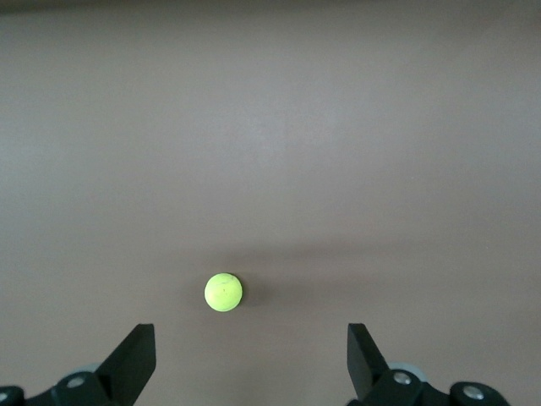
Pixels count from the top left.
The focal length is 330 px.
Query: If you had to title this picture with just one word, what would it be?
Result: Reaching
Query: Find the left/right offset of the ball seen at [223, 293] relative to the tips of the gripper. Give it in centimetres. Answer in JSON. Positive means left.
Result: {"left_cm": 7.6}
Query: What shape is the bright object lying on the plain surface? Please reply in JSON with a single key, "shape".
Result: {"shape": "sphere"}
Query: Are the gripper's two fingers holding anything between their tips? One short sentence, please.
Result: No, the fingers are open and not holding anything.
